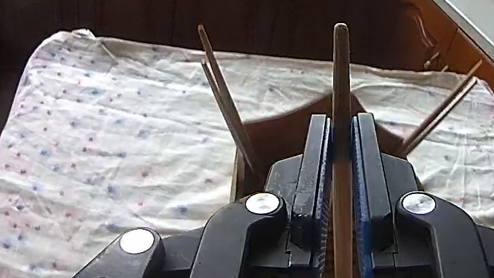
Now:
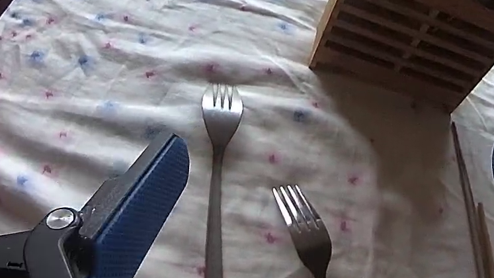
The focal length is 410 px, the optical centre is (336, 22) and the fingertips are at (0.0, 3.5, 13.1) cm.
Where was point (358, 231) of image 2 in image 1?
out of view
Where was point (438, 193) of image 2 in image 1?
out of view
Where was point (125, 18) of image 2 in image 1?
[54, 265]
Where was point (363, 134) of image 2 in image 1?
out of view
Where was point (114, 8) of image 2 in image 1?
[41, 255]
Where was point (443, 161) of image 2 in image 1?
out of view
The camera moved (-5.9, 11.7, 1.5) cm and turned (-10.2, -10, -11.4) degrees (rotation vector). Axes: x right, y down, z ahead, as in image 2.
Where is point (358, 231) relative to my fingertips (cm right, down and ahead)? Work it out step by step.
In image 1: out of view, so can't triangulate
Estimated depth ≈ 24.3 cm
Right of the camera ≈ 1.4 cm
Down from the camera ≈ 13.7 cm
From the fingertips = (right, down, depth) - fingertips = (1.4, 13.7, 24.3) - (0.0, 3.5, 13.1) = (1.4, 10.2, 11.2) cm
Between the fingers? no
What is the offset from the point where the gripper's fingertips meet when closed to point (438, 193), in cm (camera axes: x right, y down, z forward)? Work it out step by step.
In image 1: out of view, so can't triangulate
Estimated depth ≈ 28.7 cm
Right of the camera ≈ 7.8 cm
Down from the camera ≈ 13.1 cm
From the fingertips = (right, down, depth) - fingertips = (7.8, 13.1, 28.7) - (0.0, 3.5, 13.1) = (7.8, 9.6, 15.6) cm
Between the fingers? no
